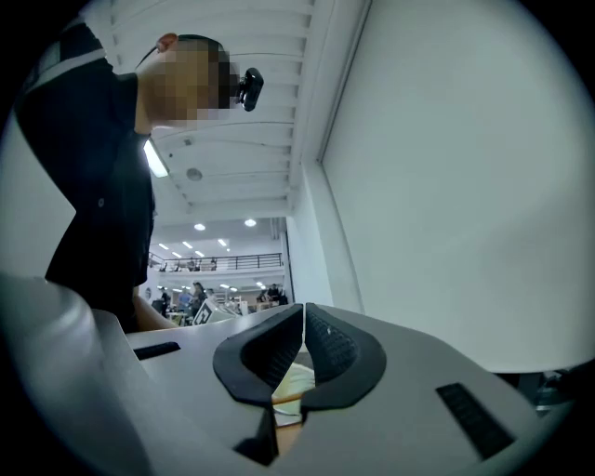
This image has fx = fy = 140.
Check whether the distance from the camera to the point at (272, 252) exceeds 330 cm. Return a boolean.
True
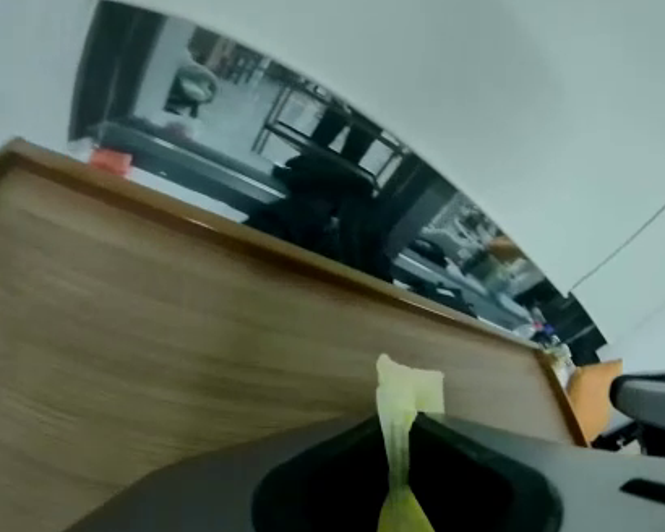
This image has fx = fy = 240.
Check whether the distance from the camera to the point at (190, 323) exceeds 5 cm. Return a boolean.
True
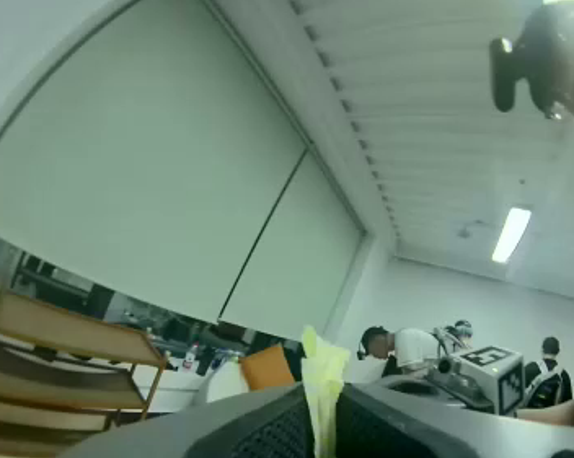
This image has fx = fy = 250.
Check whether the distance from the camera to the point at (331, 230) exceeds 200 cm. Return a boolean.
True
